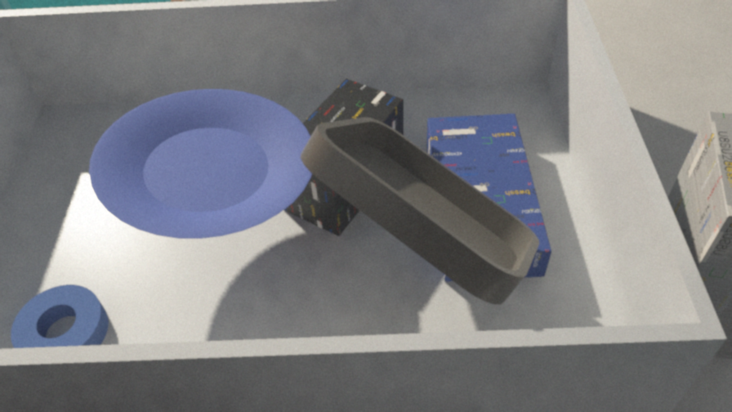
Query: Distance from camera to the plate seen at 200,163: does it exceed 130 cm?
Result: no
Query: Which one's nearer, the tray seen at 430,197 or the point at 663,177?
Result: The tray seen at 430,197 is in front.
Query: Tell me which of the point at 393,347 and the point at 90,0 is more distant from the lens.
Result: I think the point at 90,0.
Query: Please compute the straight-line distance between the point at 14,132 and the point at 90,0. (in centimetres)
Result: 218.2 cm
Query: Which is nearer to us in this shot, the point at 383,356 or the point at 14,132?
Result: Should be the point at 383,356.
